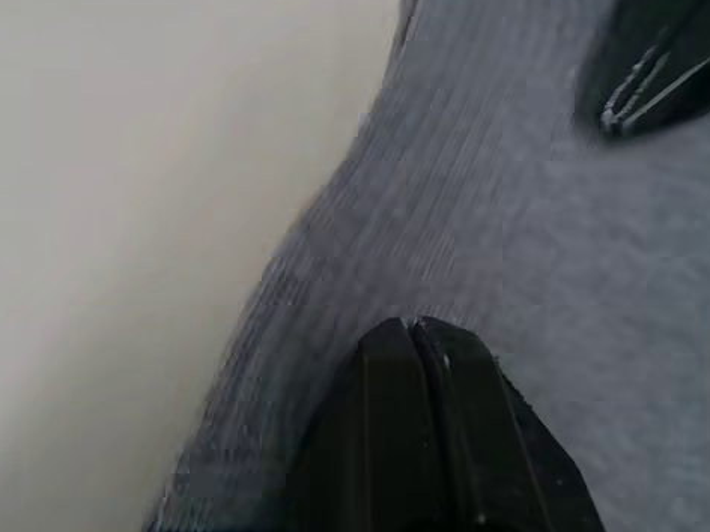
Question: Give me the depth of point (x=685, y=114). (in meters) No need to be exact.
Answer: Roughly 0.11 m.

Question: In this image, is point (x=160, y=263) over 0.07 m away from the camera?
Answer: Yes.

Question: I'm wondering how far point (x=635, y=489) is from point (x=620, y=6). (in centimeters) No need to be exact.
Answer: Roughly 10 cm.

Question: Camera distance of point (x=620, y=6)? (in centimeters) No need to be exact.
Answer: Roughly 13 cm.

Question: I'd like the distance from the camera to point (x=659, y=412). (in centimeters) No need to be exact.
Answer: Roughly 10 cm.

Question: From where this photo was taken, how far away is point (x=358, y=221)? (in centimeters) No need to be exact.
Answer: Roughly 10 cm.

